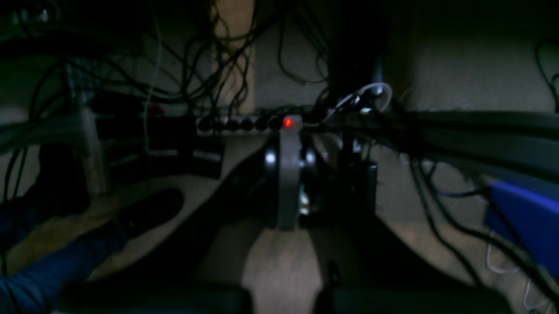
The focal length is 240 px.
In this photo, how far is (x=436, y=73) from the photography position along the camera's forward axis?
0.77 metres

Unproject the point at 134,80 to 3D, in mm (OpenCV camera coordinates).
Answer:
(-523, -275, 823)

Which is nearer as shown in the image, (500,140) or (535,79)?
(500,140)

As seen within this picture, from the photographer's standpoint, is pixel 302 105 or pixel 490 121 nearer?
pixel 490 121

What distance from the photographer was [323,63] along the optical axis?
789 mm

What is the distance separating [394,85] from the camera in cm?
78.6

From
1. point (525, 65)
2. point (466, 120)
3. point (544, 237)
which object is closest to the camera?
point (544, 237)

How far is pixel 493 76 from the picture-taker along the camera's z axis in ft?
2.50

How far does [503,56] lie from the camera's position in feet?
2.45

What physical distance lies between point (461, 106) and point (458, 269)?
0.59 m

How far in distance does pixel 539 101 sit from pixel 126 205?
144.9 cm

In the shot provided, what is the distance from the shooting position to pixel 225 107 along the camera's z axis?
828mm

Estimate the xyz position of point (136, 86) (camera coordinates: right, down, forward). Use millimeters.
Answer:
(-508, -252, 814)

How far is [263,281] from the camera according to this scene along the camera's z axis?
2.879 ft

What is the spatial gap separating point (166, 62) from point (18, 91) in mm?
514

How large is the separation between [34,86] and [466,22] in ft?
4.69

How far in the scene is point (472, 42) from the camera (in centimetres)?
74.6

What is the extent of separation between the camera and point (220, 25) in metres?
0.78

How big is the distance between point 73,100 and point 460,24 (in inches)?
50.21

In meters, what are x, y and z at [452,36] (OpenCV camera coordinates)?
(0.535, -0.392, 0.748)

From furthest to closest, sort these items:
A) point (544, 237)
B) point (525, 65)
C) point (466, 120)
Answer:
point (525, 65) → point (466, 120) → point (544, 237)

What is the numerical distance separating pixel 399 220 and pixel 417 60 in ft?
1.78
